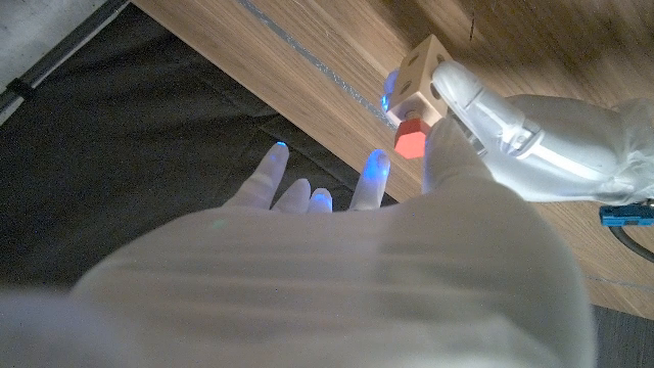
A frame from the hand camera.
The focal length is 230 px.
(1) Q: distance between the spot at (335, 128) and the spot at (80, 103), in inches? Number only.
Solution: 21.1
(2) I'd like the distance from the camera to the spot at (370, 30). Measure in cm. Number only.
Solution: 28.8
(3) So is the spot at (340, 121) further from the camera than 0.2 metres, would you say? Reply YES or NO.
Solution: YES.
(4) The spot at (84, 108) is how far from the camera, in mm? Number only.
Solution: 474
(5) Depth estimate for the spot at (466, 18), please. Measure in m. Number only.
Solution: 0.228
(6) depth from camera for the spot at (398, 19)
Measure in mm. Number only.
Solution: 261
